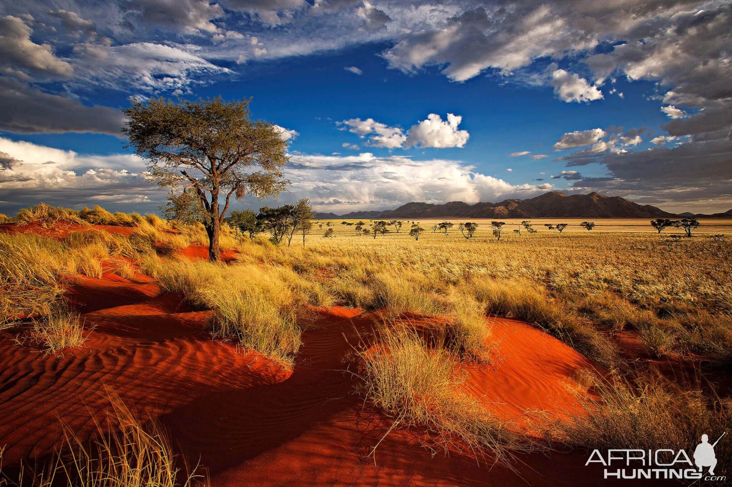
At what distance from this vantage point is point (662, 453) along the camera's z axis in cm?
255

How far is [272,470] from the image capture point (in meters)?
2.43

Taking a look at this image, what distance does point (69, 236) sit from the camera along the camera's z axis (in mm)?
13055

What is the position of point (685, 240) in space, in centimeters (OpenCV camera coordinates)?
(4566, -49, 4003)

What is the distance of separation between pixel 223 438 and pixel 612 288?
18.4 meters

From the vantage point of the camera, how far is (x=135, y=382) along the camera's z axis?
12.4 feet

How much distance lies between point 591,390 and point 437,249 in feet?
91.2

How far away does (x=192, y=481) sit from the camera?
2.34 meters

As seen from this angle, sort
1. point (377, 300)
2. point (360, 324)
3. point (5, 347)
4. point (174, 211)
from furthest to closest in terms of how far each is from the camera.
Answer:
1. point (174, 211)
2. point (377, 300)
3. point (360, 324)
4. point (5, 347)

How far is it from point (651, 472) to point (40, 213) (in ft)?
87.3

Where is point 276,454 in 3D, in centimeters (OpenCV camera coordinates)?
(-84, 197, 261)

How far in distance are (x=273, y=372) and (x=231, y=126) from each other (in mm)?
13760

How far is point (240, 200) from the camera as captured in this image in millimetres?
16359

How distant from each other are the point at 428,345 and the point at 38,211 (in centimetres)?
2419

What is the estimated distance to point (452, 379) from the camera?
4422 millimetres

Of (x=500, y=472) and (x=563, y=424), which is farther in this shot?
(x=563, y=424)

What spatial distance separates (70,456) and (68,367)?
1948 millimetres

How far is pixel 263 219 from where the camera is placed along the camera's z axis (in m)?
31.4

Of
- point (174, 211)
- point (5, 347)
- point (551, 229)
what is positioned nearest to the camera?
point (5, 347)

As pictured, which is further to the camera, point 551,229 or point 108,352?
point 551,229

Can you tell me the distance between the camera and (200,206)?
13.9m

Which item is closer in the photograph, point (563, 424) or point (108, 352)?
point (563, 424)

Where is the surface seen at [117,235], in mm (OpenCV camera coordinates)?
(-14794, -479, 16688)
